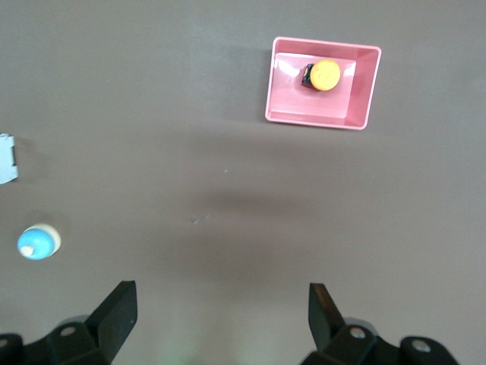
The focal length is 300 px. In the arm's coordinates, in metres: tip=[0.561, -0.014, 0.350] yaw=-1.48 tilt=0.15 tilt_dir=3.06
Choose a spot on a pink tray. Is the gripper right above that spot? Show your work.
Pink tray: pixel (342, 106)
Going straight down, the gripper lands at: (241, 165)
Gap right in the image ~ 0.165 m
Gap up in the image ~ 0.094 m
Image right, in the arm's axes = (cos(yaw), sin(yaw)) = (cos(-1.48), sin(-1.48)) = (0.091, -0.996)
Image up, in the arm's axes = (-sin(yaw), cos(yaw)) = (0.996, 0.091)
Move = gap right * image right + gap up * image up = 0.165 * (0.091, -0.996) + 0.094 * (0.996, 0.091) = (0.109, -0.156) m
Goal = tip + move = (0.561, -0.014) + (0.109, -0.156) = (0.670, -0.170) m
Length of the move = sqrt(0.109**2 + (-0.156)**2) = 0.190 m
Lined up (within 0.02 m)? 0.190 >= 0.02, so no
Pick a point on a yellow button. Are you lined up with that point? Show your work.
Yellow button: pixel (326, 71)
Going straight down, the gripper lands at: (241, 165)
Gap right in the image ~ 0.117 m
Gap up in the image ~ 0.140 m
Image right, in the arm's axes = (cos(yaw), sin(yaw)) = (cos(-1.48), sin(-1.48)) = (0.091, -0.996)
Image up, in the arm's axes = (-sin(yaw), cos(yaw)) = (0.996, 0.091)
Move = gap right * image right + gap up * image up = 0.117 * (0.091, -0.996) + 0.140 * (0.996, 0.091) = (0.150, -0.104) m
Goal = tip + move = (0.561, -0.014) + (0.150, -0.104) = (0.711, -0.118) m
Length of the move = sqrt(0.150**2 + (-0.104)**2) = 0.183 m
Lined up (within 0.02 m)? 0.183 >= 0.02, so no
